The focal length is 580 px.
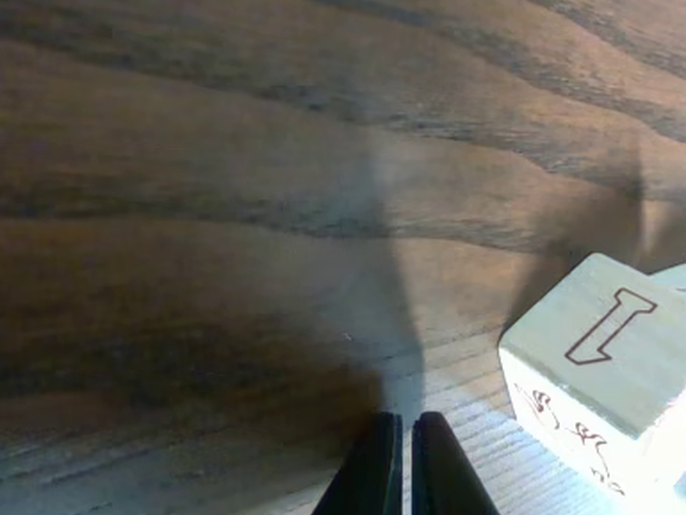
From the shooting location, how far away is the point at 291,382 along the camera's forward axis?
0.263ft

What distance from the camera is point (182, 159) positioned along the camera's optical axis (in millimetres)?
59

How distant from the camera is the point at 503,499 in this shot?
133 millimetres

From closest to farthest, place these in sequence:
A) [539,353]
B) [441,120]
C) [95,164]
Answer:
[95,164] → [441,120] → [539,353]

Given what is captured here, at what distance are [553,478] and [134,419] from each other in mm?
116

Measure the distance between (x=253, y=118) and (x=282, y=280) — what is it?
0.021 m

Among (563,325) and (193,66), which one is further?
(563,325)

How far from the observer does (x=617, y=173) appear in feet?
0.346

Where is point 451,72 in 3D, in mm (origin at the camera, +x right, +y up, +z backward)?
(14, 24, -73)

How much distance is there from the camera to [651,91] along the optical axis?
101 millimetres

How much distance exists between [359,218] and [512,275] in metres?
0.038

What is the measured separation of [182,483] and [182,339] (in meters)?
0.021

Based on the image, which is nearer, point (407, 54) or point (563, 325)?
point (407, 54)

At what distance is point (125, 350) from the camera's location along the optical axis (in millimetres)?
65

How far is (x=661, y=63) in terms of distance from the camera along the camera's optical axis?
9.9cm

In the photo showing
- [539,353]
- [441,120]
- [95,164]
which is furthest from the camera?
[539,353]

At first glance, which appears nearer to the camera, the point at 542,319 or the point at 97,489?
the point at 97,489

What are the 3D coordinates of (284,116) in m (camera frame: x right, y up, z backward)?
(-0.006, 0.015, -0.063)

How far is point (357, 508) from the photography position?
6.4 cm

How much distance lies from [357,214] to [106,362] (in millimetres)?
33

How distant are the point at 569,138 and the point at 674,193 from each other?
0.047m

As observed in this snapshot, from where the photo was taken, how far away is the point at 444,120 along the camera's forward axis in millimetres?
76

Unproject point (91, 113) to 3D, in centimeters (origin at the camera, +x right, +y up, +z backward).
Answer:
(-2.2, 1.3, -5.3)
